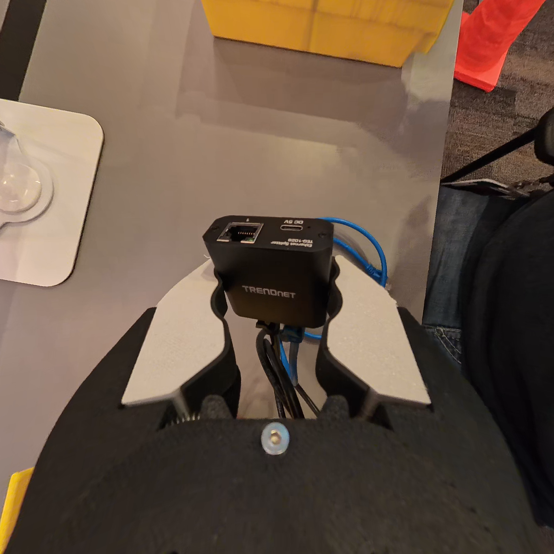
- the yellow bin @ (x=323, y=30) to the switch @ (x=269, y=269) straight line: 14.2 inches
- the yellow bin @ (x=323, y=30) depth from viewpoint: 11.3 inches
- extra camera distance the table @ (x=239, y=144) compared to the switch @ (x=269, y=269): 8.5 inches
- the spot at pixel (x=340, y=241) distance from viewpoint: 12.1 inches
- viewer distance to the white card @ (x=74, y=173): 11.7 inches
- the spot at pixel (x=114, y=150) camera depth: 12.0 inches
